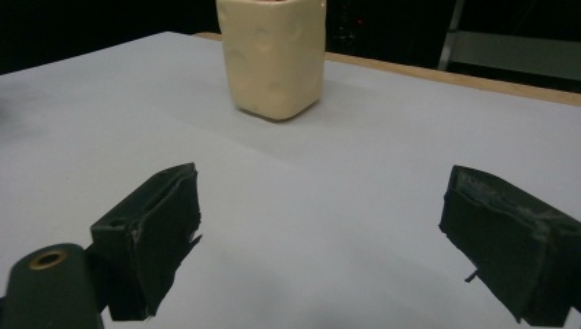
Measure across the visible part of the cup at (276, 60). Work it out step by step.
Actual span: about 9.8 cm
Endpoints: (225, 60), (324, 60)
Span in the image = 324 - 225 = 99 px
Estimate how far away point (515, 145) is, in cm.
25.8
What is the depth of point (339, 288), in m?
0.160
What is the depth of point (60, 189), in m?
0.232
